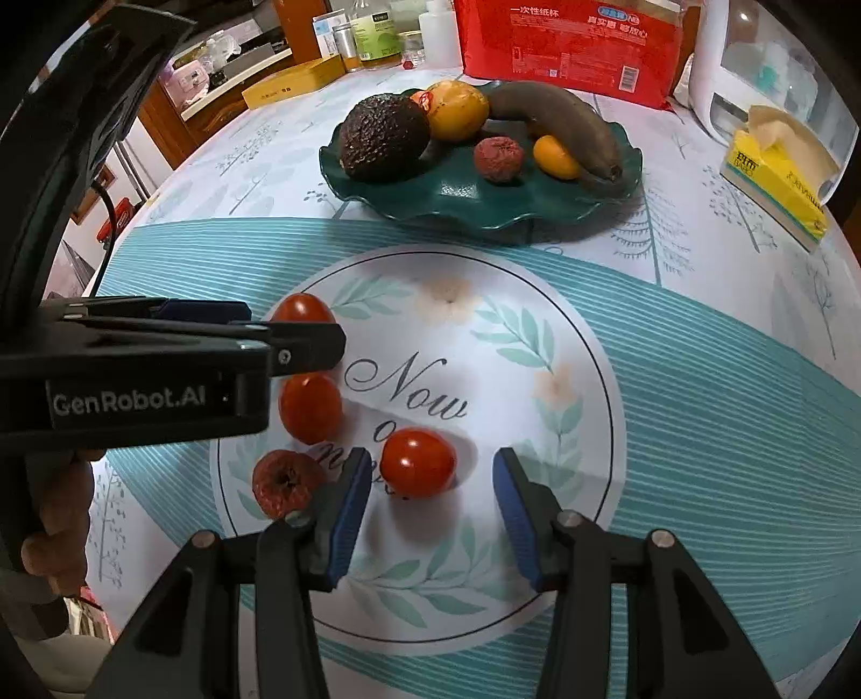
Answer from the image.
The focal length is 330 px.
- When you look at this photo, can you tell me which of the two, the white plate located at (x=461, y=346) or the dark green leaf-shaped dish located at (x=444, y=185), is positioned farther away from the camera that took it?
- Farther: the dark green leaf-shaped dish
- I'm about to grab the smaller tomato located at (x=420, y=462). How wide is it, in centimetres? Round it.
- Something like 3 cm.
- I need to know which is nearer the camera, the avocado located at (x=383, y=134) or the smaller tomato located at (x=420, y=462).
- the smaller tomato
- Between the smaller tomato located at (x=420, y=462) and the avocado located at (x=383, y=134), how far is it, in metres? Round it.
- Estimated: 0.19 m.
